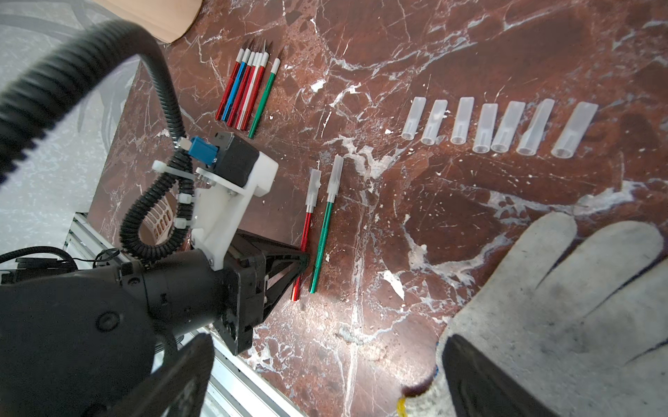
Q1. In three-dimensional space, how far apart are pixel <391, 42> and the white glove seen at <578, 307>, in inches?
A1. approximately 11.1 inches

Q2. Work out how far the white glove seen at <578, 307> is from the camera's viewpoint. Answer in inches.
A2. approximately 6.4 inches

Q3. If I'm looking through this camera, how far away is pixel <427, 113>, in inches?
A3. approximately 9.3 inches

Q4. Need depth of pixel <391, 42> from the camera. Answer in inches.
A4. approximately 10.5 inches

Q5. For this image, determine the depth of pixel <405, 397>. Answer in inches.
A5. approximately 8.0 inches

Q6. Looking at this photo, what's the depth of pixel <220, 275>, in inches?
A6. approximately 7.1 inches

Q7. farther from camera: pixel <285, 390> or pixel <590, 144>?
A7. pixel <285, 390>

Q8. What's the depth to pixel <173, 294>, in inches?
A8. approximately 6.2 inches

